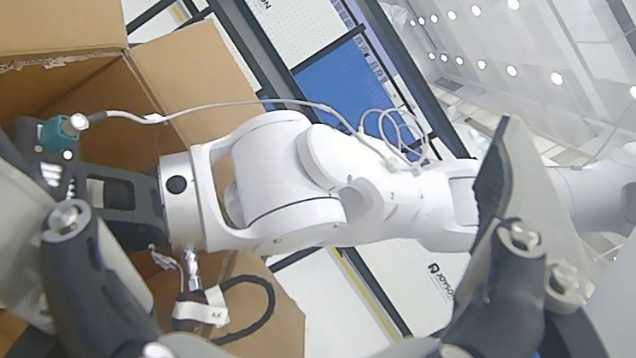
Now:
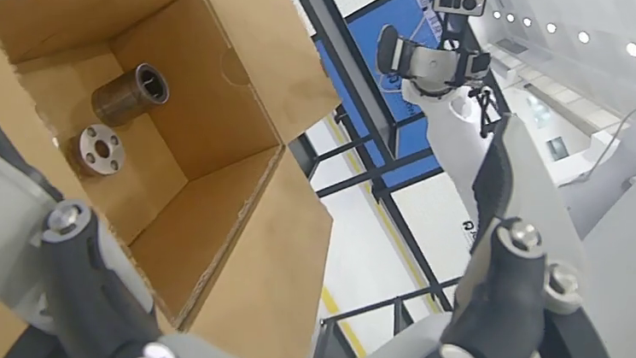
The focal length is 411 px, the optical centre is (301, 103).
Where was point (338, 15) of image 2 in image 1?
[283, 68]
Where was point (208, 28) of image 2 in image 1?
[139, 103]
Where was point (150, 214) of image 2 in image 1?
hidden
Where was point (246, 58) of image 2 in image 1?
[186, 134]
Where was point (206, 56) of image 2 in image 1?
[138, 136]
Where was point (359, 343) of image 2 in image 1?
out of view
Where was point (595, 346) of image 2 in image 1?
on the gripper
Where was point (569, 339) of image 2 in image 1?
on the gripper
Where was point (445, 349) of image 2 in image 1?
on the gripper
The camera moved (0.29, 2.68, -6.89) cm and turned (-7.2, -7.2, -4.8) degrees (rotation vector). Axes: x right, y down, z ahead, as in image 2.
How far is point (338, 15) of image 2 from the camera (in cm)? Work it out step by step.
In image 1: (283, 68)
Lens distortion: small
Without the rotation = (283, 68) rotated by (7.2, 7.2, 4.8) degrees = (340, 16)
Parallax in x = 340 - 338 = 2 px, too small to triangulate
Estimated depth ≈ 144.9 cm
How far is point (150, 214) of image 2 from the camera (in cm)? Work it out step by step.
In image 1: hidden, so can't triangulate
Estimated depth ≈ 48.0 cm
